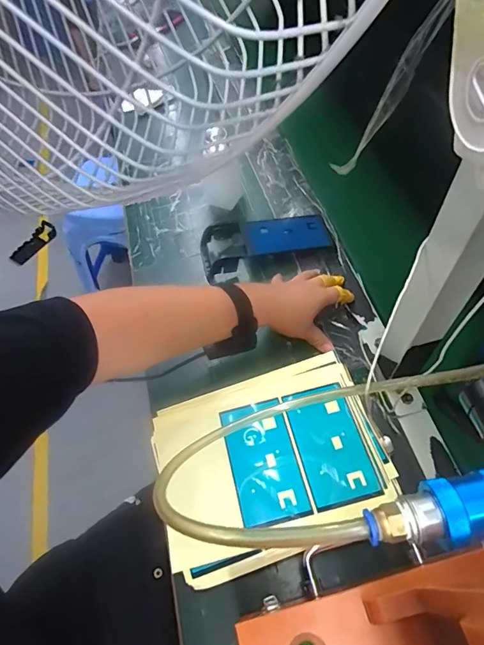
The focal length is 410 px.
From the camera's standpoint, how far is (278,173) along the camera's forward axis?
0.793 metres

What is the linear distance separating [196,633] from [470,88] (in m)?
0.512

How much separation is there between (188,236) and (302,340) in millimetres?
299

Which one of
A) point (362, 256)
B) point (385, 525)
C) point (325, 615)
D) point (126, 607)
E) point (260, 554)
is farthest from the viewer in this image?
point (362, 256)

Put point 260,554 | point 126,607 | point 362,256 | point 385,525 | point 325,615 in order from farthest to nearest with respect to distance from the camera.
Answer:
point 362,256 → point 126,607 → point 260,554 → point 325,615 → point 385,525

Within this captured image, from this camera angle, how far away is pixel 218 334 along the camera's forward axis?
47.3cm

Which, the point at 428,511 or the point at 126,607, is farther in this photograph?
the point at 126,607

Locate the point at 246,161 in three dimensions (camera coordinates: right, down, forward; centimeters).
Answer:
(0.9, -31.5, 80.3)

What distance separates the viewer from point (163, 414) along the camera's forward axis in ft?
1.570

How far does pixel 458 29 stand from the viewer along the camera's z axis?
0.681 ft

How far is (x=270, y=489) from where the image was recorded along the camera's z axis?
426 mm

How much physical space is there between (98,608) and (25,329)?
368 mm

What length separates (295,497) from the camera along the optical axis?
0.421 meters

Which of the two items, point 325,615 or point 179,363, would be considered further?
point 179,363

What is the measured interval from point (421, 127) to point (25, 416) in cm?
54.7

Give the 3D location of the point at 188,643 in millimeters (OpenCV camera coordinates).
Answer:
(-54, 326, 415)

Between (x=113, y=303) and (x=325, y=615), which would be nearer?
(x=325, y=615)

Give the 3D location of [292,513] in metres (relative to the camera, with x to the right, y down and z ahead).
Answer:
(0.051, 0.193, 0.415)

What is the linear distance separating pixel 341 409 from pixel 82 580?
1.264 feet

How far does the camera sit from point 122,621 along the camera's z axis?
0.489m

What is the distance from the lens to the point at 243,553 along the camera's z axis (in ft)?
1.317

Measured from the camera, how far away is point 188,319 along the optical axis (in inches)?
17.26

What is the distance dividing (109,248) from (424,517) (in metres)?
1.268
